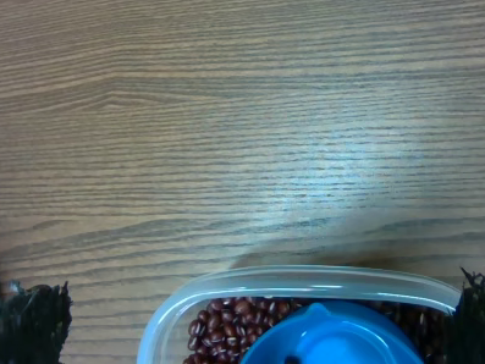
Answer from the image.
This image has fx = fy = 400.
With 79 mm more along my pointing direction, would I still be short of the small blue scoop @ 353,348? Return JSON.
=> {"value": false}
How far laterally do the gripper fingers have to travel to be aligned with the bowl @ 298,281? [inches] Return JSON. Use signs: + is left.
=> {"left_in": -0.6}
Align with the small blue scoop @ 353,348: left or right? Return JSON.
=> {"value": "right"}
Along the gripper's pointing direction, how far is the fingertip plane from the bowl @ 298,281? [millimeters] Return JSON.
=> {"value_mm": 57}
